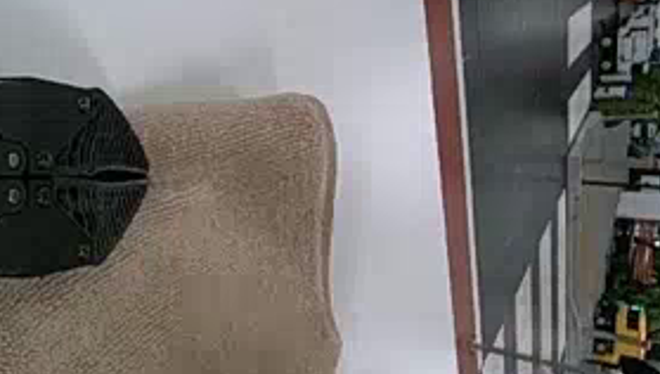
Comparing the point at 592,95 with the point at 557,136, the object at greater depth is the point at 592,95.
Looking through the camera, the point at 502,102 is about 10.9 ft away.
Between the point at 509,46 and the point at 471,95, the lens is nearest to the point at 471,95.
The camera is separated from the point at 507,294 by 12.2 ft.
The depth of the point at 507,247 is 12.0 ft.
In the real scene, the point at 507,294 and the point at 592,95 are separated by 11.8 ft, point to point.
